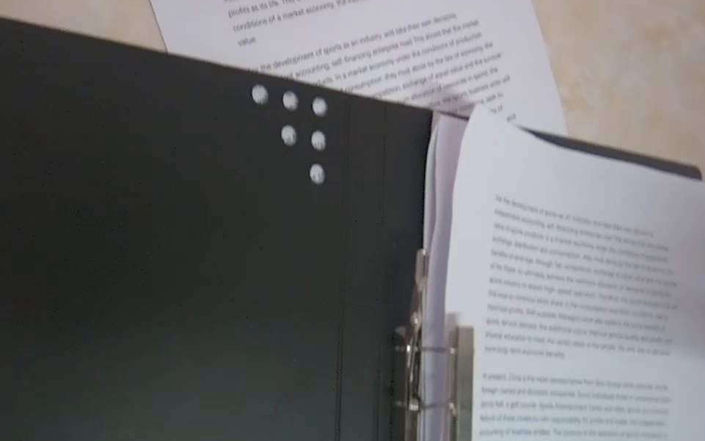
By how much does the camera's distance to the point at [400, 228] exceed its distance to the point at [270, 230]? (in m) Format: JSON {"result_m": 0.034}
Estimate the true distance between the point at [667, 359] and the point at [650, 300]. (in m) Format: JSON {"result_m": 0.035}
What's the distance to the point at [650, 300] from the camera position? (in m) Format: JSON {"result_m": 0.324}
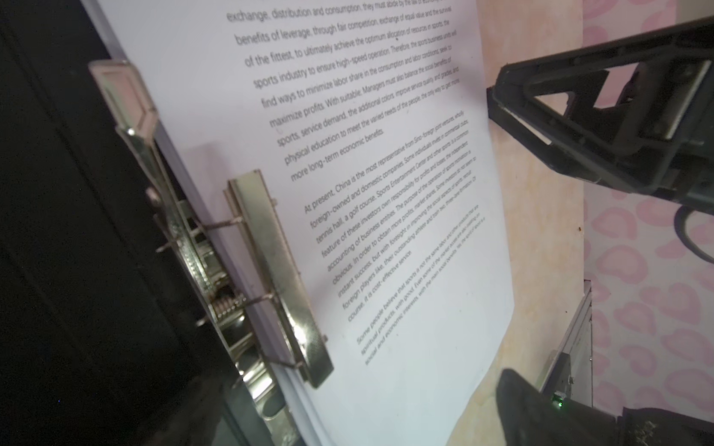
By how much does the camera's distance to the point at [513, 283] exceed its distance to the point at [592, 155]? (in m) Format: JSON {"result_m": 0.150}
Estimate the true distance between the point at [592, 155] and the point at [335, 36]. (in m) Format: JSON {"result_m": 0.129}
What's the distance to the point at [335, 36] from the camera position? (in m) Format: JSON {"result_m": 0.122}
